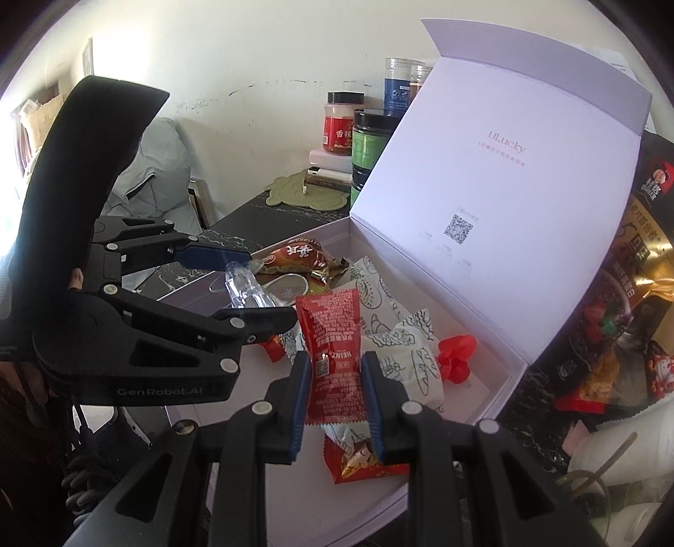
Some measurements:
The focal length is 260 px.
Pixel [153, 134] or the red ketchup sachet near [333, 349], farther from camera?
pixel [153, 134]
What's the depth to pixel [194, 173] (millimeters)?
roughly 717mm
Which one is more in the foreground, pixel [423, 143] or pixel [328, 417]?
pixel [328, 417]
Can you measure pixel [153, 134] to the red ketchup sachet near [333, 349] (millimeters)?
roughly 865mm
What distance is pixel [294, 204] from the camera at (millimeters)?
roughly 393mm
